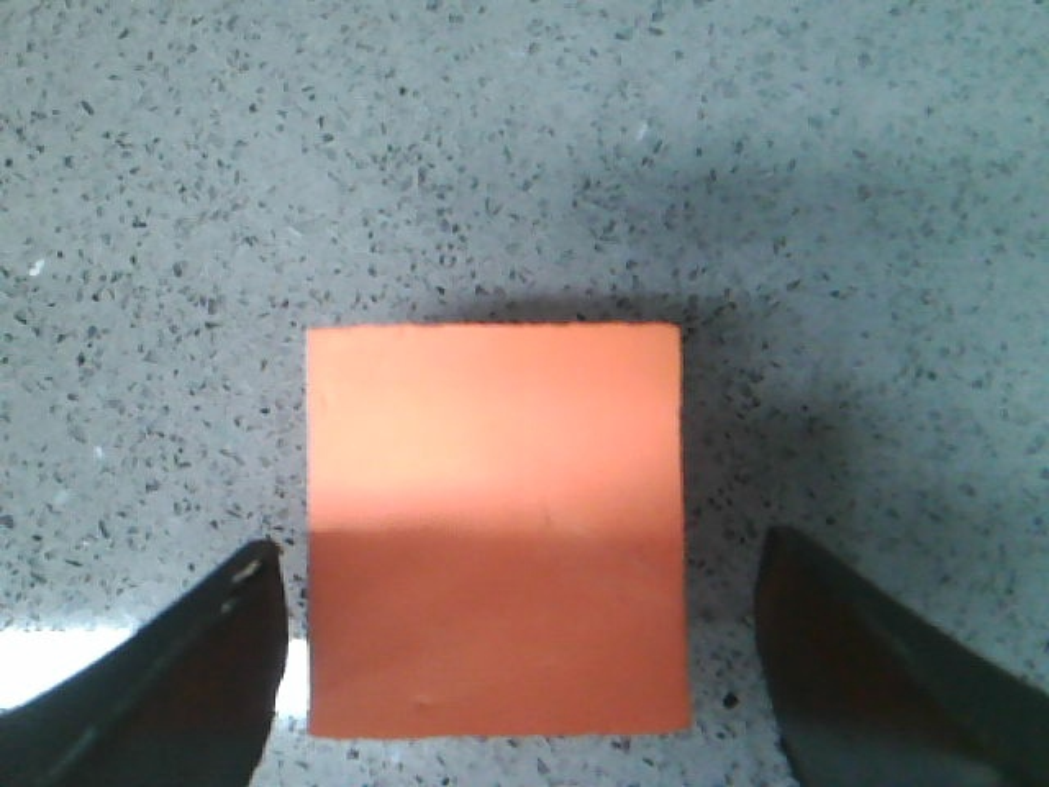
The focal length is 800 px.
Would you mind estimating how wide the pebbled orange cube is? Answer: Approximately 5.7 centimeters
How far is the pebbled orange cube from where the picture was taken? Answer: Approximately 12.4 centimeters
